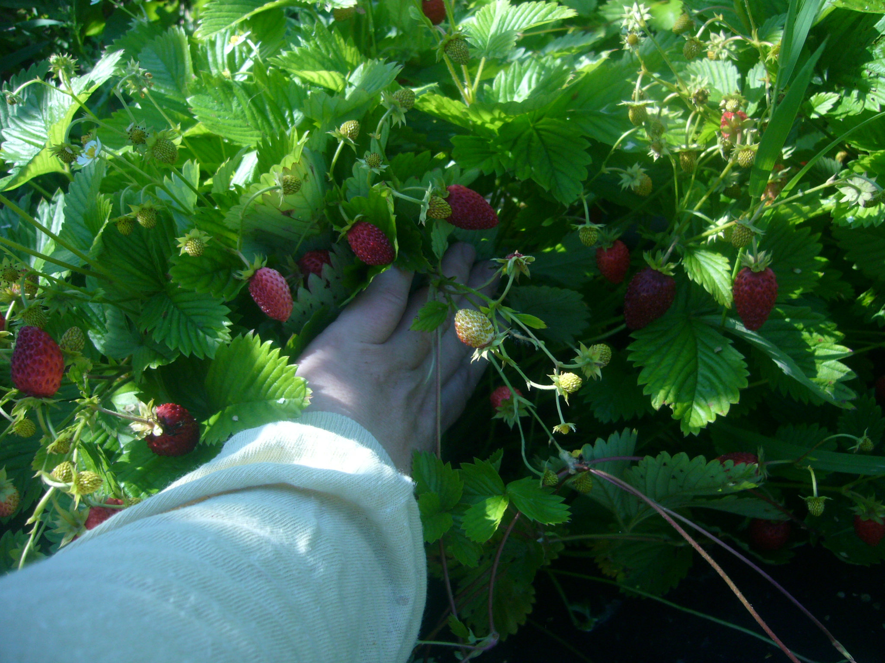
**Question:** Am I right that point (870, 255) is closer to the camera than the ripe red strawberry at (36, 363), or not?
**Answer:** nope

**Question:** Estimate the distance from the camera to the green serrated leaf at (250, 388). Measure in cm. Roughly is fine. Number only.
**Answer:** 38

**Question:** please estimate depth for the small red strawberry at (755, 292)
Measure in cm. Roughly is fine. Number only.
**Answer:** 38

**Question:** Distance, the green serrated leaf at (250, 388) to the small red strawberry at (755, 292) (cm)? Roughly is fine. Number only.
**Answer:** 25

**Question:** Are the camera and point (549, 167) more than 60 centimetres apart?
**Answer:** nope

